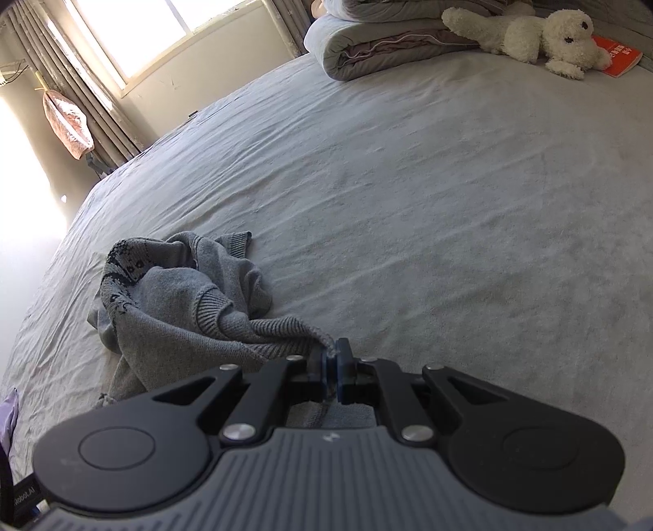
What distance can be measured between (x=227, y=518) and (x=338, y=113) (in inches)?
20.74

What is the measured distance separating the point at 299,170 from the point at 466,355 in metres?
0.31

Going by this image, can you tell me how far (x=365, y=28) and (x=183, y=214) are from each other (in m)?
0.53

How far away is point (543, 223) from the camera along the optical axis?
0.631 ft

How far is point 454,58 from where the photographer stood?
1.512 feet

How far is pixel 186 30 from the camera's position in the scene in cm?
158.9

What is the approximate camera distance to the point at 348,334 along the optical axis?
208 millimetres

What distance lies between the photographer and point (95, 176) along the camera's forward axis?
1.88 metres

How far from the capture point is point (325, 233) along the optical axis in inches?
11.31

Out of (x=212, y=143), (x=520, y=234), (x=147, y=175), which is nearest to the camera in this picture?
(x=520, y=234)

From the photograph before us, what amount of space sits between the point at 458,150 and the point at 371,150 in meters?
0.11

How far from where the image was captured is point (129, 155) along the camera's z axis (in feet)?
6.41

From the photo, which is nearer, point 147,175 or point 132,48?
point 147,175

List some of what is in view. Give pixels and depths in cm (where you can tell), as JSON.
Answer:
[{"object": "white plush toy", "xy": [550, 36]}, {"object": "wide grey bedsheet", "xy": [449, 204], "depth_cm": 24.6}]

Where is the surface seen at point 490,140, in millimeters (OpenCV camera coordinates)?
(177, -144, 277)

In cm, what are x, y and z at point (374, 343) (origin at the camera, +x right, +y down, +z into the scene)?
(3.0, 4.8, 19.6)

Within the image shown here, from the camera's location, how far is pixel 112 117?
5.588 ft

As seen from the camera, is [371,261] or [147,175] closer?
[371,261]
